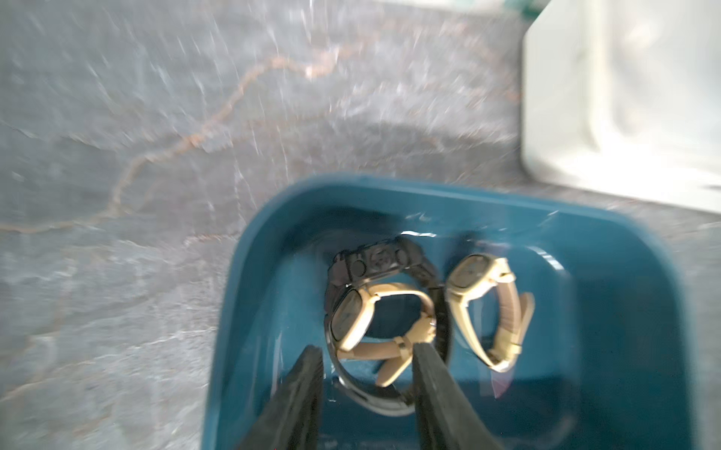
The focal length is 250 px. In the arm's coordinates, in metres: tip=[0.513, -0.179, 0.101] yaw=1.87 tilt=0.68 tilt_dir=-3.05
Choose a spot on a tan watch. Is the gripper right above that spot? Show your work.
Tan watch: at (350, 319)
Spot straight below the gripper: (350, 331)
Offset right in the picture ~ 0.000 m
Offset up in the picture ~ 0.005 m
Picture right, in the arm's axes = (cos(yaw), sin(yaw)) = (cos(1.87), sin(1.87)) = (-0.295, 0.956)
Picture up, in the arm's axes = (-sin(yaw), cos(yaw)) = (-0.956, -0.295)
Move = offset right * picture right + offset up * picture up = 0.000 * (-0.295, 0.956) + 0.005 * (-0.956, -0.295) = (-0.005, -0.001) m
Target = tip + move = (0.513, -0.179) + (-0.005, -0.001) = (0.508, -0.180) m
Distance to move = sqrt((-0.005)**2 + (-0.001)**2) = 0.005 m
Lined up (within 0.02 m)? 0.005 < 0.02, so yes
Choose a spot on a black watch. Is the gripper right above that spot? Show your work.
Black watch: at (379, 260)
Spot straight below the gripper: (350, 331)
Offset right in the picture ~ 0.013 m
Offset up in the picture ~ 0.036 m
Picture right, in the arm's axes = (cos(yaw), sin(yaw)) = (cos(1.87), sin(1.87)) = (-0.295, 0.956)
Picture up, in the arm's axes = (-sin(yaw), cos(yaw)) = (-0.956, -0.295)
Move = offset right * picture right + offset up * picture up = 0.013 * (-0.295, 0.956) + 0.036 * (-0.956, -0.295) = (-0.038, 0.002) m
Target = tip + move = (0.513, -0.179) + (-0.038, 0.002) = (0.475, -0.177) m
Distance to move = sqrt((-0.038)**2 + 0.002**2) = 0.038 m
Lined up (within 0.02 m)? 0.038 >= 0.02, so no
